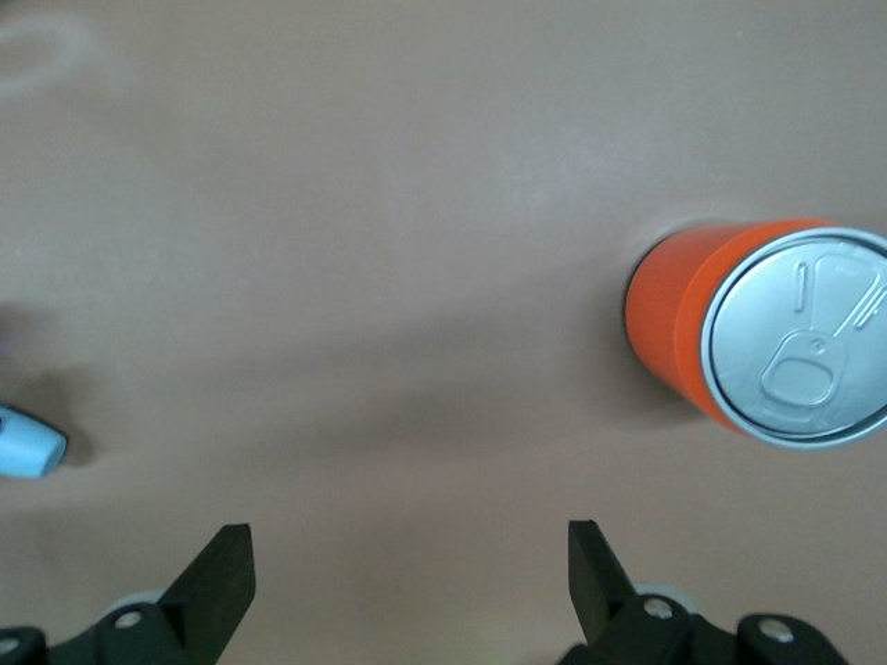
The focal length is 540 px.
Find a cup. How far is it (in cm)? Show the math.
Position in the image: (24, 442)
Edges: (33, 416), (33, 478)
Size in pixels = 478 − 416 = 62 px
Actual size ≈ 7.8 cm
Distance from the camera = focal length × actual size / size in pixels = 540 × 7.8 / 62 = 67.9 cm
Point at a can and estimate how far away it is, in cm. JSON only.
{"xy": [778, 333], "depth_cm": 39.0}
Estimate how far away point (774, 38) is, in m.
0.532
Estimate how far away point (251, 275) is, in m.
0.631
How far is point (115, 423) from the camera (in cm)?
68.5
